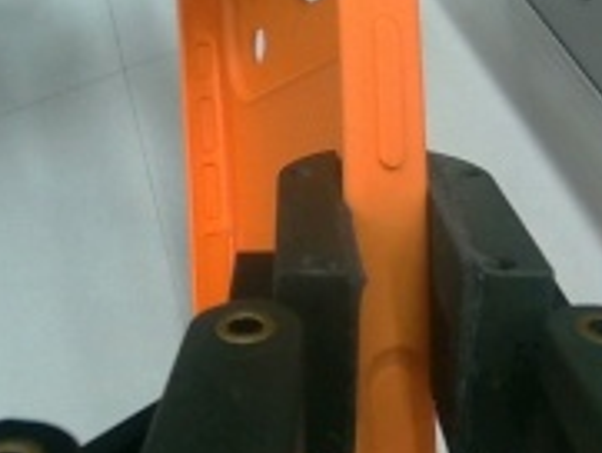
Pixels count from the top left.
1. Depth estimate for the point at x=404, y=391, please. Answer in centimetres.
9.0 centimetres
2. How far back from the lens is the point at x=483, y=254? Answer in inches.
3.0 inches
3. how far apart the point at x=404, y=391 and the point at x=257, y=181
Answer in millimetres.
102 millimetres
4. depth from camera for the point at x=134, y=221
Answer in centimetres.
25.0 centimetres
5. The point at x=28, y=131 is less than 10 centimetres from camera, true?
no
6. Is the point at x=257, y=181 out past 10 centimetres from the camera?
yes
